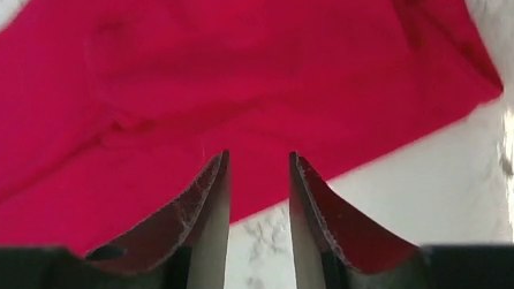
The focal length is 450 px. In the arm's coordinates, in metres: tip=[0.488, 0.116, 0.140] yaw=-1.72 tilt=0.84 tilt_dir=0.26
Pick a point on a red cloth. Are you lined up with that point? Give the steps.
Red cloth: at (244, 15)
Where the gripper would land if lowered vertically: (343, 117)
Error right in the picture ≈ -0.058 m
Error up in the picture ≈ 0.059 m
Picture right, in the arm's axes = (cos(yaw), sin(yaw)) = (cos(-1.72), sin(-1.72)) = (-0.149, -0.989)
Picture up, in the arm's axes = (-sin(yaw), cos(yaw)) = (0.989, -0.149)
Move = error right * picture right + error up * picture up = -0.058 * (-0.149, -0.989) + 0.059 * (0.989, -0.149) = (0.067, 0.049) m
Target = tip + move = (0.488, 0.116) + (0.067, 0.049) = (0.555, 0.165) m
Length of the move = sqrt(0.067^2 + 0.049^2) = 0.083 m
Lined up (within 0.02 m)? 0.083 >= 0.02, so no
